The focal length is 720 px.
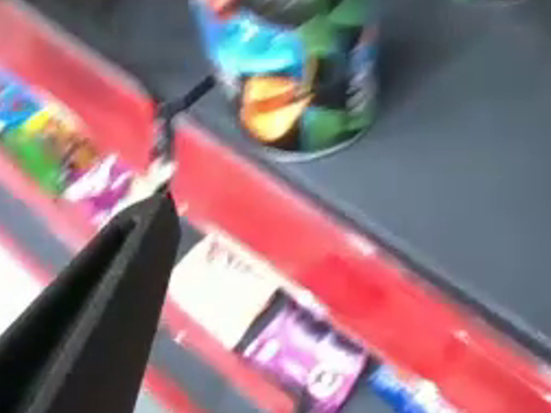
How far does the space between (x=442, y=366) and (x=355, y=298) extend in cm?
4.4

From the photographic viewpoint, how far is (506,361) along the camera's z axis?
242 millimetres

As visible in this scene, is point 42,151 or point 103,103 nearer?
point 103,103

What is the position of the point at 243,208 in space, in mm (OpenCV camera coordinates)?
(-12, 2, 317)

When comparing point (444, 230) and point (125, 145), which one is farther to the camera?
point (125, 145)

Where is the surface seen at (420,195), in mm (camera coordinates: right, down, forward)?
(59, -4, 286)

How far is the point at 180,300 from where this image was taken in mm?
757

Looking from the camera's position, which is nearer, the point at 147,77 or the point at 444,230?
the point at 444,230

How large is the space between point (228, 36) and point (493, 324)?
137 mm

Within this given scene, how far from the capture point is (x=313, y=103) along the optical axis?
27.4 centimetres

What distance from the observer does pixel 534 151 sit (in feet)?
0.95

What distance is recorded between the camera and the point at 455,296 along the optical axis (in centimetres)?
26.2

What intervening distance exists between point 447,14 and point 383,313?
157 millimetres

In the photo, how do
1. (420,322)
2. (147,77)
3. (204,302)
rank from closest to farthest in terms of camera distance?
(420,322), (147,77), (204,302)

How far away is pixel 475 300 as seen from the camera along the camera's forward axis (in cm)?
25.6

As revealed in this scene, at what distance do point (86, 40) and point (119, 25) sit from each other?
0.057 feet

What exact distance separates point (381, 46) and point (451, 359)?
155mm

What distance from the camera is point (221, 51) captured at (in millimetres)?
264

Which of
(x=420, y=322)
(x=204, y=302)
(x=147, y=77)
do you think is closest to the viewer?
(x=420, y=322)

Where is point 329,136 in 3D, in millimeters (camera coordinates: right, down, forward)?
(22, -28, 293)

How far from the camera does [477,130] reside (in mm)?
302

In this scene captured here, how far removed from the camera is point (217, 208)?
330 mm

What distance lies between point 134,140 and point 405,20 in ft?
0.46
